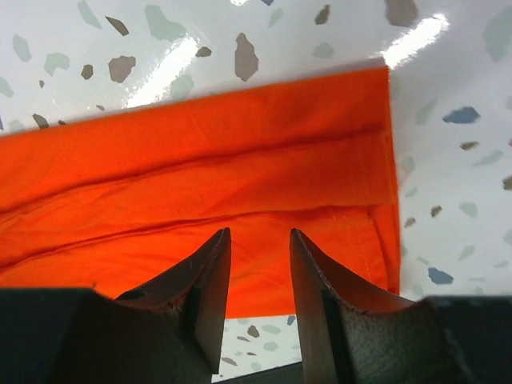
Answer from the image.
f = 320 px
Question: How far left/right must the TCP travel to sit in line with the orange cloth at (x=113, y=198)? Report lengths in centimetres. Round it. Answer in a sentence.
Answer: I need to move sideways to line up with the orange cloth at (x=113, y=198), and the move is 10 cm to the left.

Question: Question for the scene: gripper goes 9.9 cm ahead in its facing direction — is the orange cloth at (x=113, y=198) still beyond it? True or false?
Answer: False.

